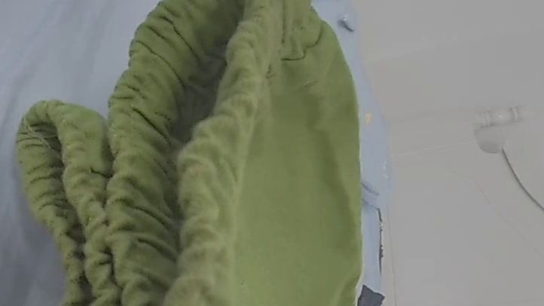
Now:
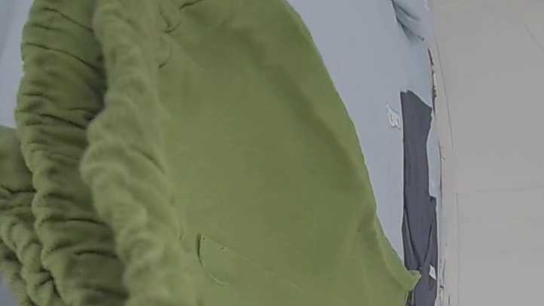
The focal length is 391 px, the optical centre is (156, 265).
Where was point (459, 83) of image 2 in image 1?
[406, 239]
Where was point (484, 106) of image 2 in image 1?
[429, 266]
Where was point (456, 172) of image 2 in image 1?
out of view
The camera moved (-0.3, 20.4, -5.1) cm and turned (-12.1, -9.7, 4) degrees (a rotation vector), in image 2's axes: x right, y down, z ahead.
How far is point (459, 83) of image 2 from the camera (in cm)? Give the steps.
In image 1: (406, 239)
Lens distortion: too large to triangulate
Depth by eye: about 91.3 cm
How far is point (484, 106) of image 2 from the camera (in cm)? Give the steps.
In image 1: (429, 266)
Lens distortion: too large to triangulate
Depth by eye: about 85.2 cm
